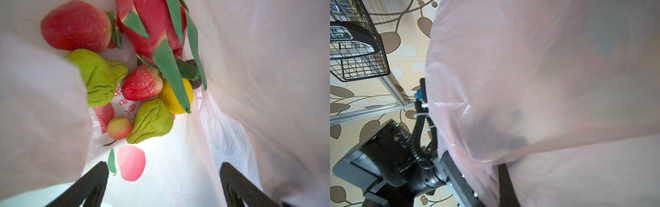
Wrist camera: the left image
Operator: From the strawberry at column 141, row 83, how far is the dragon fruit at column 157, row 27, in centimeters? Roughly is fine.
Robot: Roughly 8 cm
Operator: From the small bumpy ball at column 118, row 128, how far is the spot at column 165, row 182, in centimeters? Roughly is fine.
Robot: Roughly 20 cm
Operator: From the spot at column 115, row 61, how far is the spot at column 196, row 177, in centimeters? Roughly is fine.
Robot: Roughly 39 cm
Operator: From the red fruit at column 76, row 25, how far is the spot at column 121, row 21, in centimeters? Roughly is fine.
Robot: Roughly 5 cm
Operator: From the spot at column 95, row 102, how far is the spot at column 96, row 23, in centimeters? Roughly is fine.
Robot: Roughly 9 cm
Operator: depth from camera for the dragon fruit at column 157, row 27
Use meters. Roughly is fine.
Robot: Roughly 0.14 m
